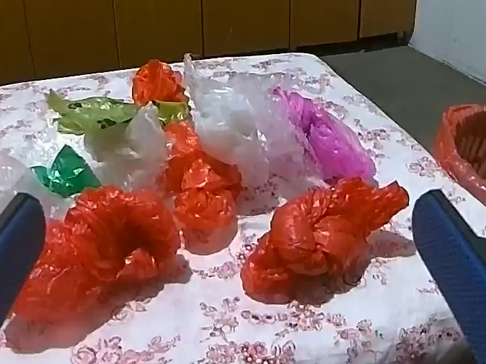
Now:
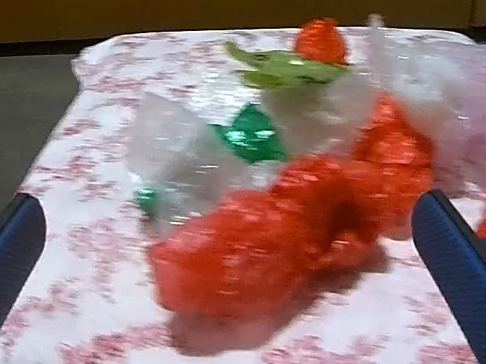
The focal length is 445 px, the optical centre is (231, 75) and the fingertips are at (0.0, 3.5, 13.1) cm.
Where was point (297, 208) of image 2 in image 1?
[85, 231]
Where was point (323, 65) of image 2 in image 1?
[138, 106]
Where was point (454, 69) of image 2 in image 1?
[241, 101]
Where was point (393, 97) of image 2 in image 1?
[195, 130]
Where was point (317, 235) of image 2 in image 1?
[107, 252]
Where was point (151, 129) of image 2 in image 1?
out of view
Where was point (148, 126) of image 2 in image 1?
out of view
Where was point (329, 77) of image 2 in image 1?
[127, 119]
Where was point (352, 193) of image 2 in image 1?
[135, 216]
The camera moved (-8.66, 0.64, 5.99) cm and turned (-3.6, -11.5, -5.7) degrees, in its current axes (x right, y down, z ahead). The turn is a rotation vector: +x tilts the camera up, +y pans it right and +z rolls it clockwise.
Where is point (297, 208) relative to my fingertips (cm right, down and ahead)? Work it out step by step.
Same point in image 1: (85, 231)
Lens distortion: too large to triangulate
Depth ≈ 23.8 cm
Right of the camera ≈ 3.7 cm
Down from the camera ≈ 7.5 cm
From the fingertips = (right, down, depth) - fingertips = (3.7, 7.5, 23.8) - (0.0, 3.5, 13.1) = (3.7, 4.0, 10.7) cm
Is that point where the fingertips would close? no
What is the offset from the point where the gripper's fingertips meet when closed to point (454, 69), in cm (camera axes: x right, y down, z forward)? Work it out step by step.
Same point in image 1: (241, 101)
Lens distortion: too large to triangulate
Depth ≈ 30.6 cm
Right of the camera ≈ 16.8 cm
Down from the camera ≈ -0.4 cm
From the fingertips = (right, down, depth) - fingertips = (16.8, -0.4, 30.6) - (0.0, 3.5, 13.1) = (16.8, -3.9, 17.5) cm
Is that point where the fingertips would close? no
